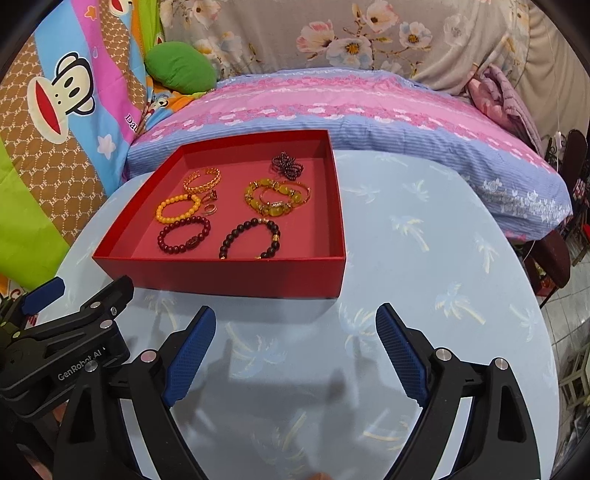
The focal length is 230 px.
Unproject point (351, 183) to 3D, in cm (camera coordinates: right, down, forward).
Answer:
(7.2, -8.4, 28.0)

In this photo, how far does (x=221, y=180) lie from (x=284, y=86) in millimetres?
552

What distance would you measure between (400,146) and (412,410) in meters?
0.399

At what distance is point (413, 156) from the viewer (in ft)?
1.180

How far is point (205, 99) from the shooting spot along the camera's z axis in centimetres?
63.8

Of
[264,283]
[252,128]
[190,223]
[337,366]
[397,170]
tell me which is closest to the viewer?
[337,366]

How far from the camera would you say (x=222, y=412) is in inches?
4.85

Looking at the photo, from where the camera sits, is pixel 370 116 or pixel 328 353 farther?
pixel 370 116

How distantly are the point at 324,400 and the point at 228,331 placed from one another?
0.291ft

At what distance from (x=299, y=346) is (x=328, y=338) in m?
0.021

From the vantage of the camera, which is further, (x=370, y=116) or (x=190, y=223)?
(x=370, y=116)

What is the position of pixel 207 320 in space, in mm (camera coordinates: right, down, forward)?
(-42, 34, 98)

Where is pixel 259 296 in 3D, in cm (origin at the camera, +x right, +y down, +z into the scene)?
(-2.9, 3.9, 18.1)

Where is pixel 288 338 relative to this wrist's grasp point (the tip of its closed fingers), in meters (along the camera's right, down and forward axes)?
(-0.007, 0.029, 0.030)

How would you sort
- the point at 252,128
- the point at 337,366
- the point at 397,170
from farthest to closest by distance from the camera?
the point at 252,128 → the point at 397,170 → the point at 337,366

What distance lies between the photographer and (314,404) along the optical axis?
0.126 meters

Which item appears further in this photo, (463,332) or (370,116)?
(370,116)

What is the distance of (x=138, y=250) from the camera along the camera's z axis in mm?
230

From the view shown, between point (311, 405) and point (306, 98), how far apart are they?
0.618 meters

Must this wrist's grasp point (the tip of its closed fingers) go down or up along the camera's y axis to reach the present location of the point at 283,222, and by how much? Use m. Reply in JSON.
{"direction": "up", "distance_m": 0.064}

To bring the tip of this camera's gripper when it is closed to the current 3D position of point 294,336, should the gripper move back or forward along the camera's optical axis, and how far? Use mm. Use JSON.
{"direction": "forward", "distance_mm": 30}

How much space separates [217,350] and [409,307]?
0.509 feet

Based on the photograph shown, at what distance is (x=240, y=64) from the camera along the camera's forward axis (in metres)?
0.830

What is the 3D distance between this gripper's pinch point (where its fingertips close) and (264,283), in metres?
0.044

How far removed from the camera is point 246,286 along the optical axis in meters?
0.169

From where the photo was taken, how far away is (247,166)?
1.082 ft

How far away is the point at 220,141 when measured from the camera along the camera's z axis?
31.5cm
